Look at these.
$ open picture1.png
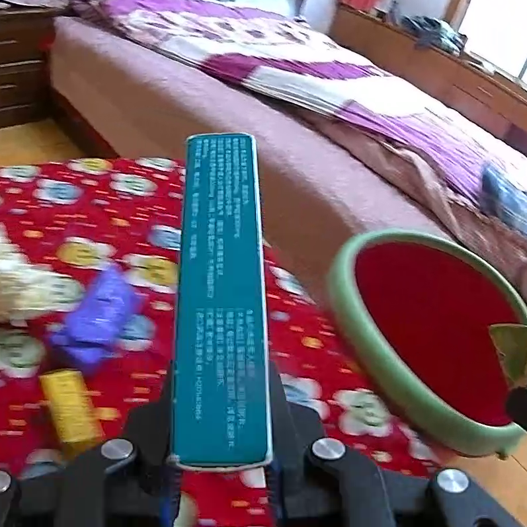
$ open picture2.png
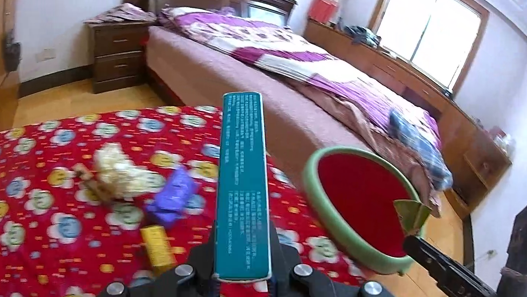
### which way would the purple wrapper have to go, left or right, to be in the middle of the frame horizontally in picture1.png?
right

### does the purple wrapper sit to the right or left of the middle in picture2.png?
left

